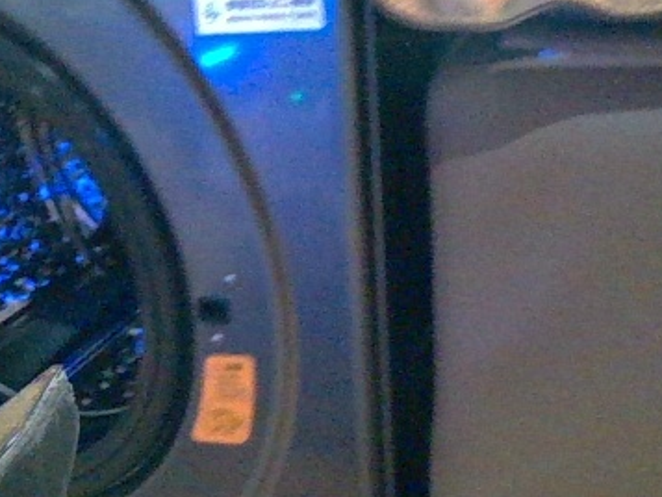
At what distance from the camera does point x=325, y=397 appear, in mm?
403

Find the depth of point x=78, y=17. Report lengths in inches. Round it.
14

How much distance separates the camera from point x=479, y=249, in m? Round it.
0.36

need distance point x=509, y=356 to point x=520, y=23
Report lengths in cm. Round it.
16

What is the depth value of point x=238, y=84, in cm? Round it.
34

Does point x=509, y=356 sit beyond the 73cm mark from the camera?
No

